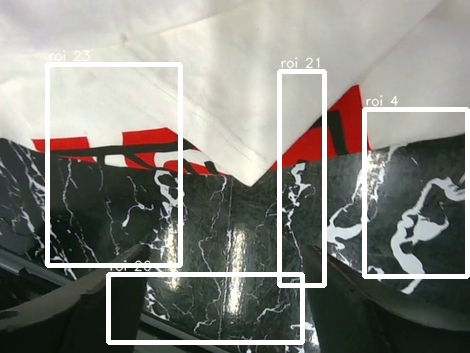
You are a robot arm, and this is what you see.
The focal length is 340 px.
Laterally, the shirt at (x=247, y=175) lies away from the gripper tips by 1.3cm right.
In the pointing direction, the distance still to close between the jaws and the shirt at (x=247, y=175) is 6.6cm.
